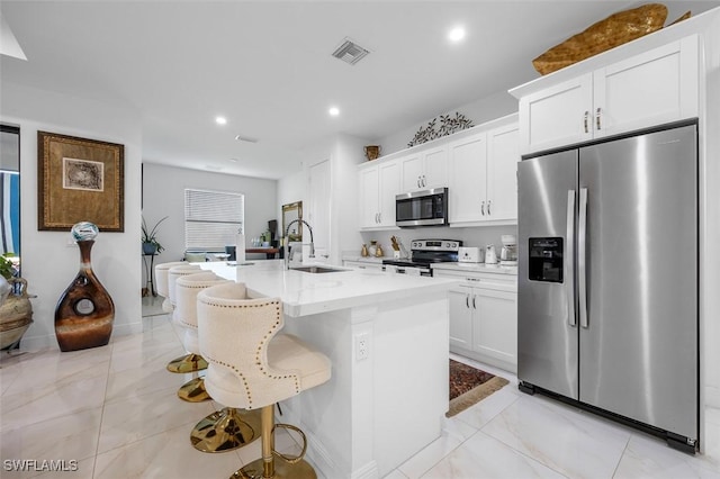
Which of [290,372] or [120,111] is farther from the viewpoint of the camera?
[120,111]

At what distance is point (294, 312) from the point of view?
1.18 m

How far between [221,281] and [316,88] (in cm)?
237

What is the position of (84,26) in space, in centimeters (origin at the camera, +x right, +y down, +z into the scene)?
(-209, -162, 232)

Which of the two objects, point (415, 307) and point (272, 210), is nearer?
point (415, 307)

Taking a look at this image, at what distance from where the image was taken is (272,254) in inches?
293

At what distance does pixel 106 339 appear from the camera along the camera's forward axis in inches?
133

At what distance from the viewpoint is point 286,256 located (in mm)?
2688

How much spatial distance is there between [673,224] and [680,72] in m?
0.87

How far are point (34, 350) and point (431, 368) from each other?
4182 millimetres

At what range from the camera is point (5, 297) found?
2.89 meters

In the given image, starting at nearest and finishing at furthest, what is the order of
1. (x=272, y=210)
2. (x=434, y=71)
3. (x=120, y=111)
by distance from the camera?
(x=434, y=71) < (x=120, y=111) < (x=272, y=210)

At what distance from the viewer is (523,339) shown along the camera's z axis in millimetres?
2314

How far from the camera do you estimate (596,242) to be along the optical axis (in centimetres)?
196

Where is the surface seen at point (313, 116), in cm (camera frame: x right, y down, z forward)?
(-61, -161, 402)

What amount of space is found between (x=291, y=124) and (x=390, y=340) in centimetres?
365

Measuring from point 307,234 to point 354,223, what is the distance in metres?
1.56

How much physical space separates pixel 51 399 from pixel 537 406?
3520 millimetres

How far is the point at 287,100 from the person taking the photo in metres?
3.58

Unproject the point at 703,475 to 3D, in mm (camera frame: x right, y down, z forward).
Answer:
(1699, 1165, 1515)

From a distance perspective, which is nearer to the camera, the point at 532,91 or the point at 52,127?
the point at 532,91

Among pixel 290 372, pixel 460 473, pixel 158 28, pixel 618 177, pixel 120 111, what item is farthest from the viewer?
pixel 120 111

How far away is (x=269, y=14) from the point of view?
2195mm
